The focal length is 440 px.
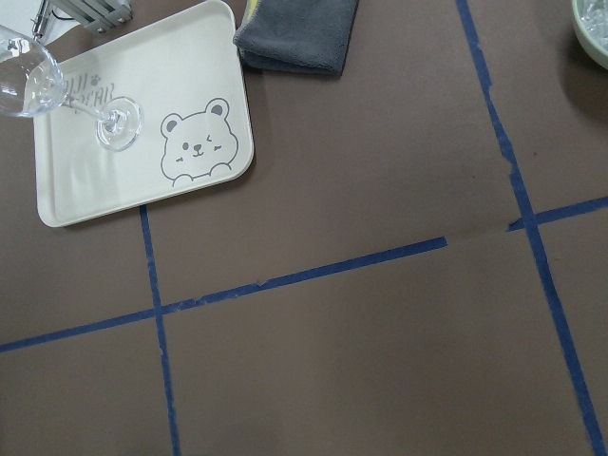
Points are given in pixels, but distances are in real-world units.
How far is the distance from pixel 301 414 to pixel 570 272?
0.909 feet

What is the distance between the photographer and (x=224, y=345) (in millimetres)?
467

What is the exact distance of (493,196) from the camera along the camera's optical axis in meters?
0.398

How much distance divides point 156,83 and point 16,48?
160mm

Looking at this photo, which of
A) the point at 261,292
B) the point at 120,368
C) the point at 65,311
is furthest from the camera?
the point at 65,311

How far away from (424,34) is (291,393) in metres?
0.383

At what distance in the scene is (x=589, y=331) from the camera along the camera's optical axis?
36.1cm

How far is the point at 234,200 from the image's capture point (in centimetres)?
48.6

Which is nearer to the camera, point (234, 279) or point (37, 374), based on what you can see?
point (234, 279)

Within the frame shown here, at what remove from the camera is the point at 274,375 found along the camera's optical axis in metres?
0.445

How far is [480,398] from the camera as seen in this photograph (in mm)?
381

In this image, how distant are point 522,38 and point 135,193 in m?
0.446

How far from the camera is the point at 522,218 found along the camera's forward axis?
388 millimetres

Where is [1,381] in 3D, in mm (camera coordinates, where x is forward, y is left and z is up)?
(563, 392, -200)

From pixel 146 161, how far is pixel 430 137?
13.00 inches

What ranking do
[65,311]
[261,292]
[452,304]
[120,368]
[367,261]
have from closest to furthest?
[452,304], [367,261], [261,292], [120,368], [65,311]

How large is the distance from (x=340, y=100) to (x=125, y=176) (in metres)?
0.277

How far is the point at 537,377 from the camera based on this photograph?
1.210 feet

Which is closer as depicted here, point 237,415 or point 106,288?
point 237,415

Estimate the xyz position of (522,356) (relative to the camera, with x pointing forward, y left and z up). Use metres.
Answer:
(0.374, -0.186, -0.111)

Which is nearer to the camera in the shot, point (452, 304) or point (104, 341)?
point (452, 304)

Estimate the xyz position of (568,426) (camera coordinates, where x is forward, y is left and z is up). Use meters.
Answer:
(0.357, -0.215, -0.163)

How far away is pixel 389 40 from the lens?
452mm
